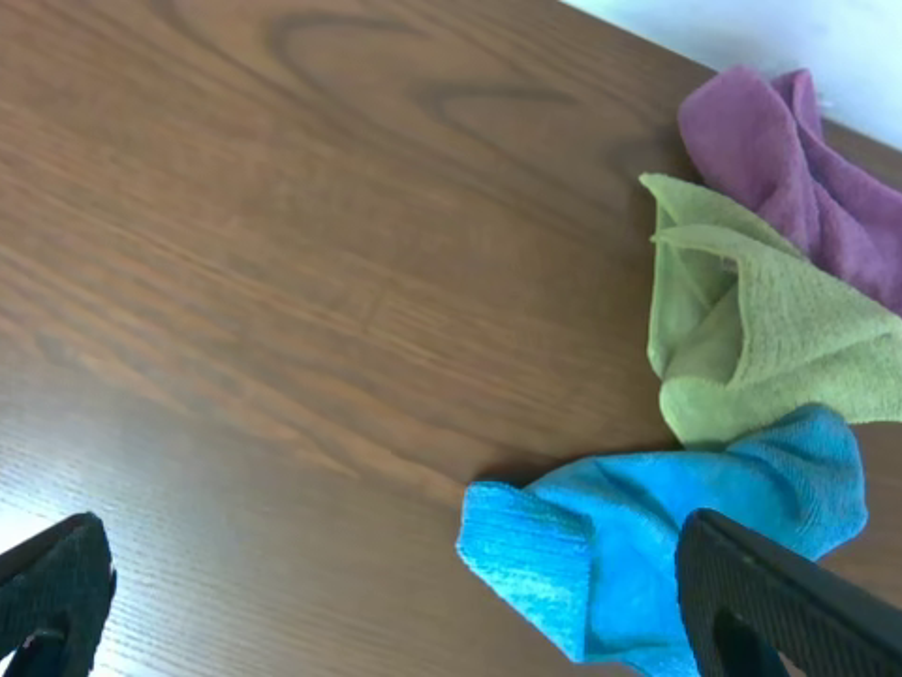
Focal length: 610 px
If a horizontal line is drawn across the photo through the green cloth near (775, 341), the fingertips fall below it.
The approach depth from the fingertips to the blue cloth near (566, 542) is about 18 cm.
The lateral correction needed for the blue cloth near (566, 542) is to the right.
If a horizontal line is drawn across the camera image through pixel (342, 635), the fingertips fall above it.
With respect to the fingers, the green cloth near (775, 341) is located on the right.
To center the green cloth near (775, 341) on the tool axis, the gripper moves 20 cm right and 6 cm down.
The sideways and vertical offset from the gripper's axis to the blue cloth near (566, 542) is 10 cm right and 16 cm down.
